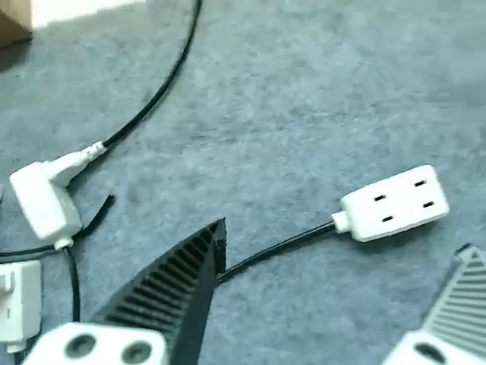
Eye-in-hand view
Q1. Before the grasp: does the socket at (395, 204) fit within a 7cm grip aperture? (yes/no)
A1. yes

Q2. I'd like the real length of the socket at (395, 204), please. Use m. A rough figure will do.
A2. roughly 0.06m

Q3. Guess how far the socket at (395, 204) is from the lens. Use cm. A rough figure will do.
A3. roughly 18cm

